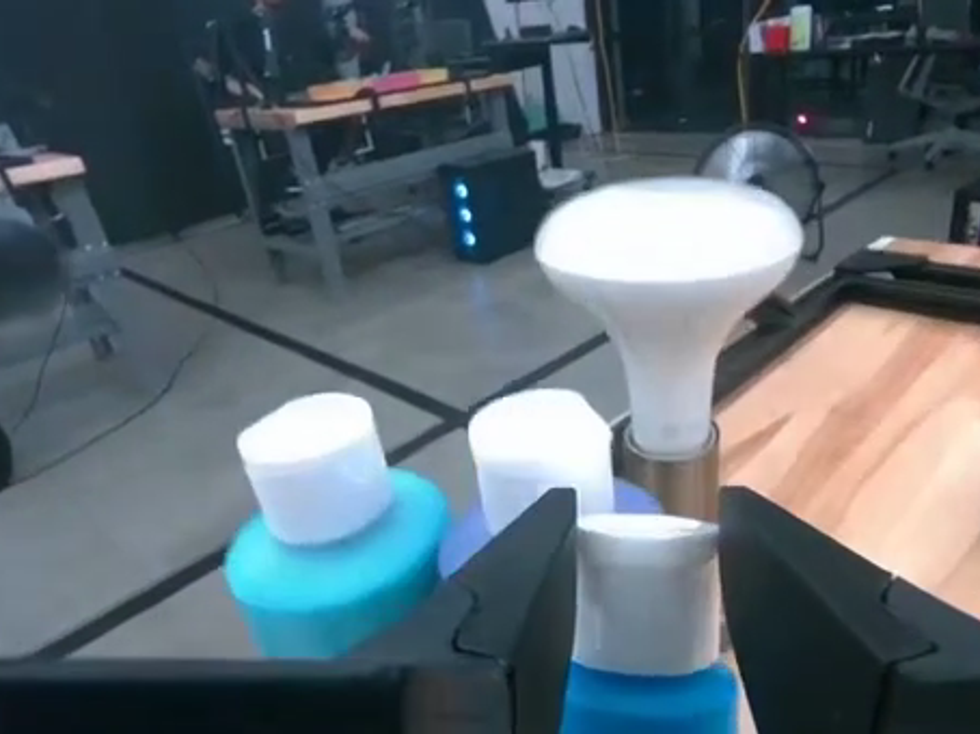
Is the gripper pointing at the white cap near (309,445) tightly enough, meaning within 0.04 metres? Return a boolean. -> False
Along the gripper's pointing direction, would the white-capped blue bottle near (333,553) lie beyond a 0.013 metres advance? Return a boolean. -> True
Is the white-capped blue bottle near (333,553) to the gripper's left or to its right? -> Left
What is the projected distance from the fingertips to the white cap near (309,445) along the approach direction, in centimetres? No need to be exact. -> Around 3 centimetres
